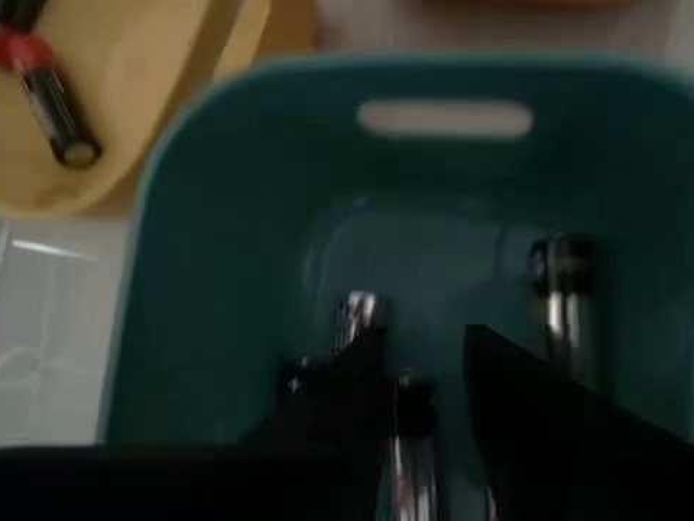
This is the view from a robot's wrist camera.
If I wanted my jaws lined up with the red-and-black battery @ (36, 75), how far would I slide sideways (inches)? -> Left 5.2 inches
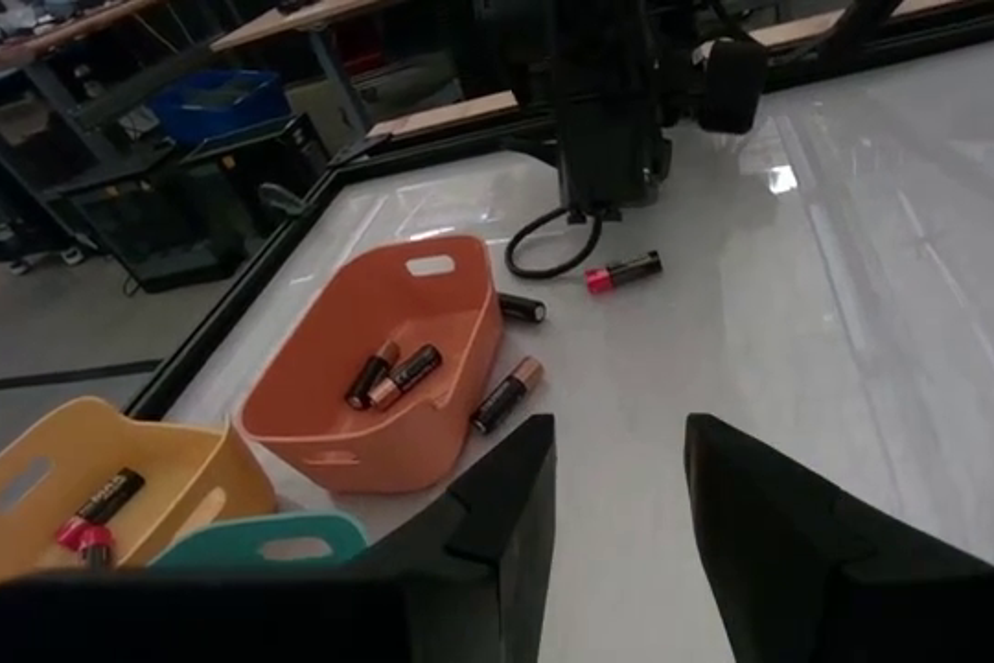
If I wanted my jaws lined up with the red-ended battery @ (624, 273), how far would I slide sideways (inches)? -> Right 1.1 inches
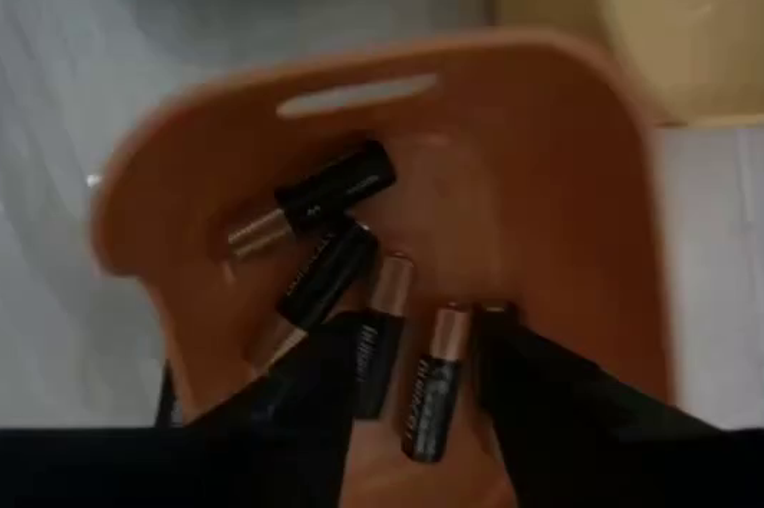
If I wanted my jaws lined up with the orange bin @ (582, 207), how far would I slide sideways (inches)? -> Right 1.6 inches
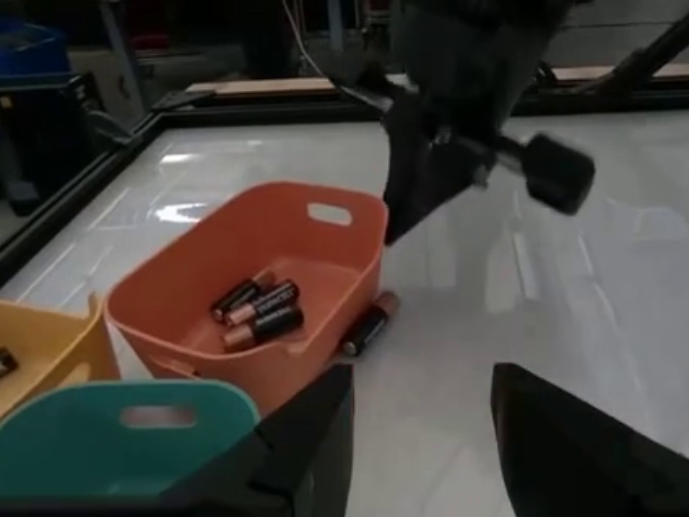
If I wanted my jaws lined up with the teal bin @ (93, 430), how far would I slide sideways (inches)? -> Left 5.0 inches
